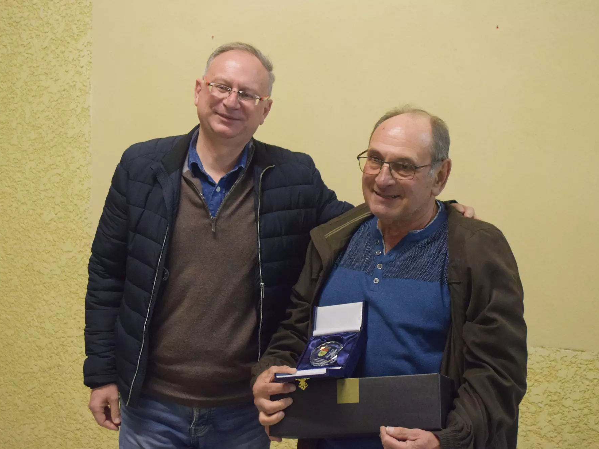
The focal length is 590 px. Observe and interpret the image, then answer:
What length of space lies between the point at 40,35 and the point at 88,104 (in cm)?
36

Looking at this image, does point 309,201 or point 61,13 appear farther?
point 61,13

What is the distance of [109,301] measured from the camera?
1.62 meters

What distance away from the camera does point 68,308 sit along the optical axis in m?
2.46

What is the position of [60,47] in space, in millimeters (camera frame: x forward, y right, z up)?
(2387, -974, 720)

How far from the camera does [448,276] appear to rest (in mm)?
1204

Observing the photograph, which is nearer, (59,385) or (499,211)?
(499,211)

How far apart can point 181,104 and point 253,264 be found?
1.00 metres

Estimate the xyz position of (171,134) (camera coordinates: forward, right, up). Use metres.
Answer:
(2.28, -0.50, 0.35)

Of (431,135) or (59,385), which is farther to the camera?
(59,385)

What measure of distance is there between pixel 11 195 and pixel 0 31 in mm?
693

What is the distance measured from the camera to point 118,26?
2.31m

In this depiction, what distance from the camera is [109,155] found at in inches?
93.2

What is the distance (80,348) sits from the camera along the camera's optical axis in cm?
246

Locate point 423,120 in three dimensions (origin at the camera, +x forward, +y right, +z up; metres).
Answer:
(1.28, 0.27, 0.23)

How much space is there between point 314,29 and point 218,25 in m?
0.38

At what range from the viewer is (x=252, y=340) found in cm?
152

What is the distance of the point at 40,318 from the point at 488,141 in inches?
76.1

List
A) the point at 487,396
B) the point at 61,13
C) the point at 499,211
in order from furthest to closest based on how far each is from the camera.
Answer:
the point at 61,13 → the point at 499,211 → the point at 487,396

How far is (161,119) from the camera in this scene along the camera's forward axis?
2.28 m

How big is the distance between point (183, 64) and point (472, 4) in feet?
3.47

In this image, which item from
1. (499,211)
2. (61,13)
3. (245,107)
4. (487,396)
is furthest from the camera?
(61,13)

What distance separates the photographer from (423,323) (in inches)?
47.2
